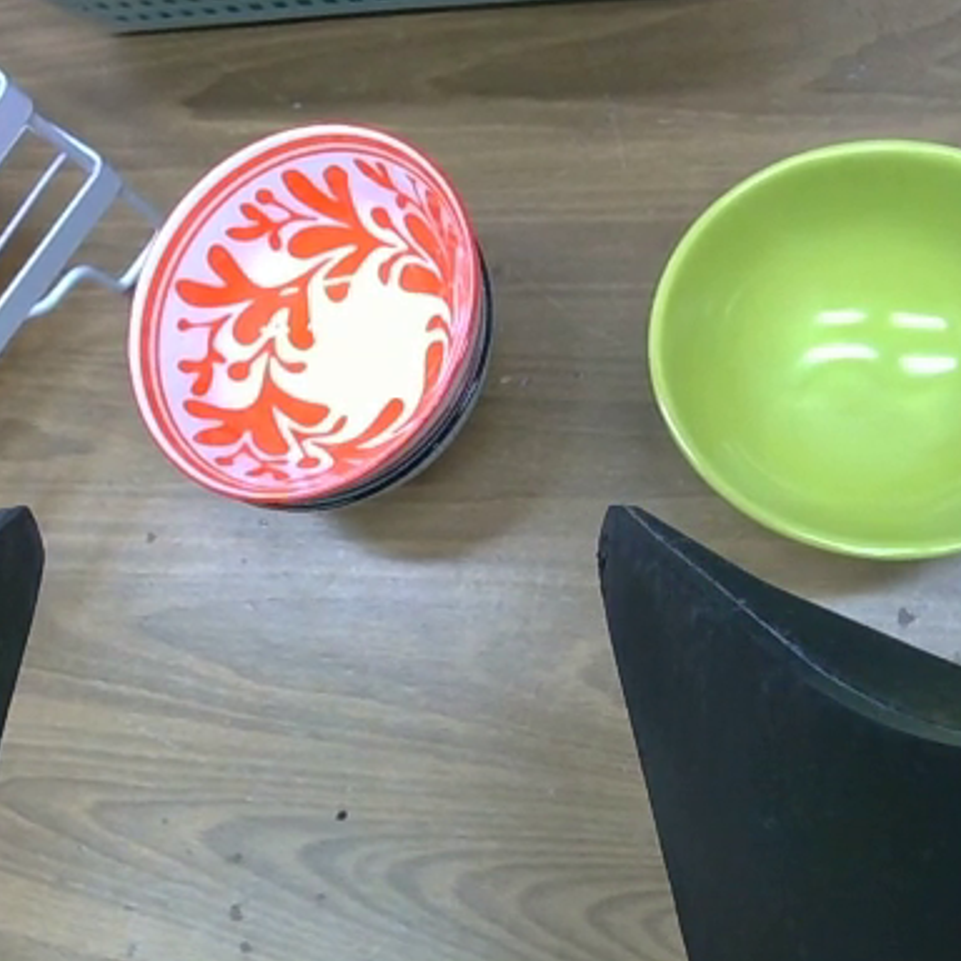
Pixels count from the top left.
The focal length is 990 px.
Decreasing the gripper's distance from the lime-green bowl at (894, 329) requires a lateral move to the right.
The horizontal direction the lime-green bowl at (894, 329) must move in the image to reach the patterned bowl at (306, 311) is left.
